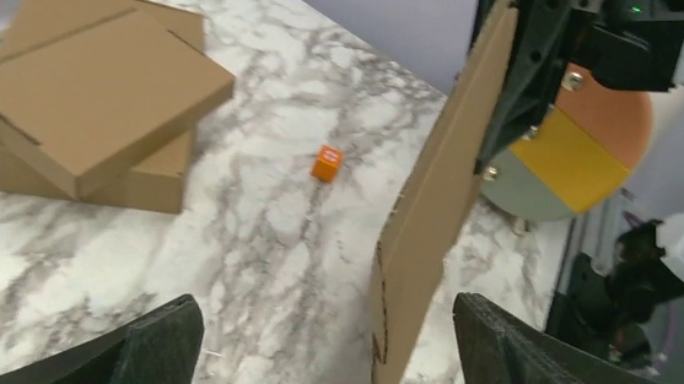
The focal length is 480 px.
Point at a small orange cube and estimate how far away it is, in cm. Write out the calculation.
Location: (328, 161)
Opposite edges: (319, 179), (335, 148)
Apparent span = √((335 - 319)² + (179 - 148)²) = 35 px
True span ≈ 4.1 cm
Depth = focal length · true span / apparent span = 480 · 4.1 / 35 = 56.2 cm
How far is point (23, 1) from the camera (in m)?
0.50
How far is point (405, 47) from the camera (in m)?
0.81
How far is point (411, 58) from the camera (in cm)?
81.3
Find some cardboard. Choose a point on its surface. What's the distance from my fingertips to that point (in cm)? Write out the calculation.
Where the fingertips would meet: at (327, 304), depth ≈ 14.9 cm
Cardboard: at (89, 102), depth ≈ 41.5 cm
Forward = object depth - fingertip depth = 41.5 - 14.9 = 26.6 cm
Right of the fingertips ≈ -22.1 cm
Down from the fingertips ≈ -14.2 cm
Total distance = √(forward² + right² + down²) = √(26.6² + (-22.1)² + (-14.2)²) = 37.4 cm
